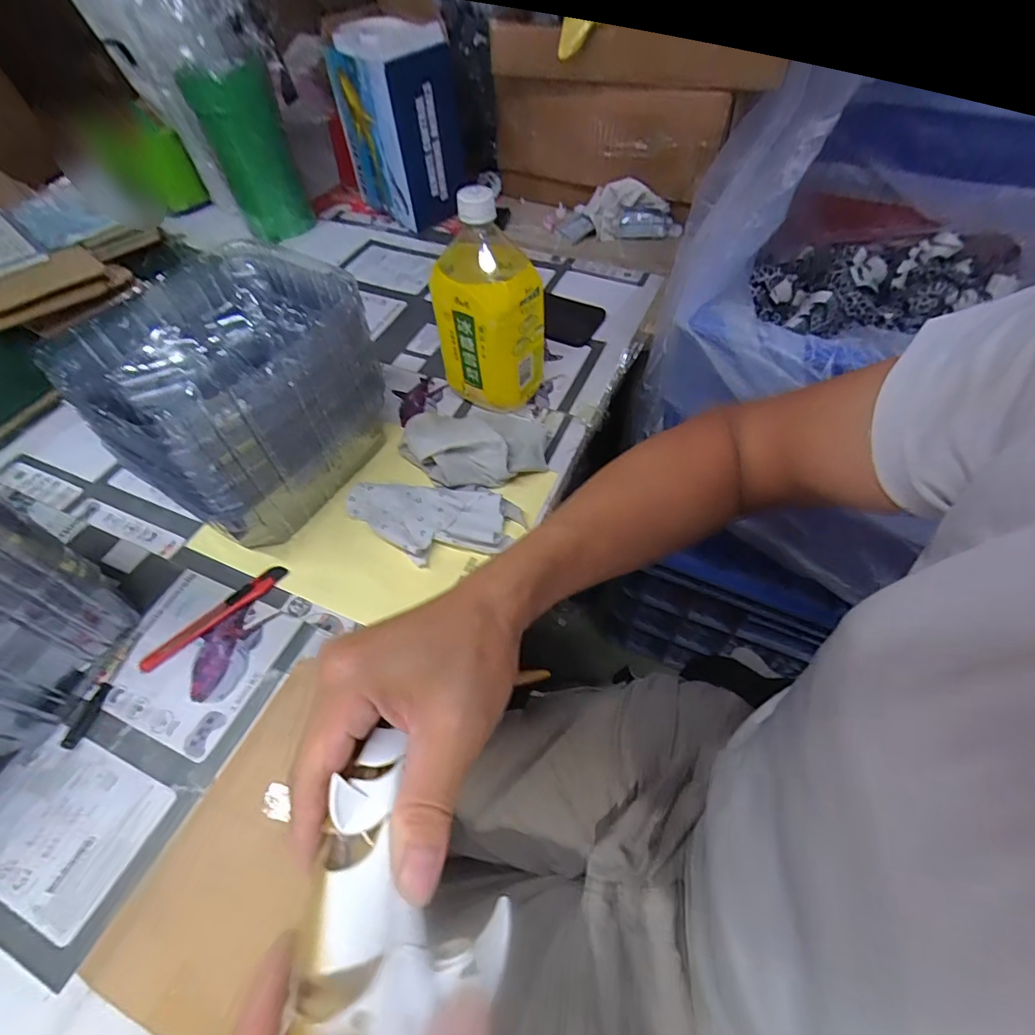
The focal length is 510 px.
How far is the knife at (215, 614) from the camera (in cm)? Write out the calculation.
Opposite edges: (140, 670), (285, 569)
True size parallel to the image plane: about 14.7 cm
Apparent size = sqrt((285 - 140)^2 + (670 - 569)^2) = 177 px
Distance from the camera = focal length * true size / apparent size = 510 * 14.7 / 177 = 42.4 cm
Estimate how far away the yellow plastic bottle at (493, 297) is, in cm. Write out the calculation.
Opposite edges: (468, 185), (508, 411)
True size parallel to the image plane: about 22.6 cm
Apparent size = sqrt((508 - 468)^2 + (411 - 185)^2) = 230 px
Distance from the camera = focal length * true size / apparent size = 510 * 22.6 / 230 = 50.1 cm
